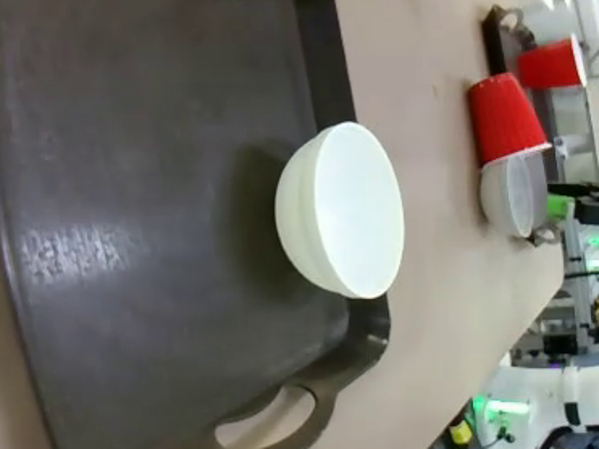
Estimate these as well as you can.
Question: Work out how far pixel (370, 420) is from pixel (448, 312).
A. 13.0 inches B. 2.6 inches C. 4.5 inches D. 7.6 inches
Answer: D.

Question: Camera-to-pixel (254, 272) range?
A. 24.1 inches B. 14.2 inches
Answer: B.

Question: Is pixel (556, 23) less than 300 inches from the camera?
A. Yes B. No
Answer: A.

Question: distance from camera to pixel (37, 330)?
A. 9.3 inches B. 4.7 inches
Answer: A.

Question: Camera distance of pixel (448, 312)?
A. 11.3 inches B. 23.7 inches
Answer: B.

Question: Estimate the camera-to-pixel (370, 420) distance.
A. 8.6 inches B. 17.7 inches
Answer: B.

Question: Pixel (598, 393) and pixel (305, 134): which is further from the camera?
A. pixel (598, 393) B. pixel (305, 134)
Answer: A.

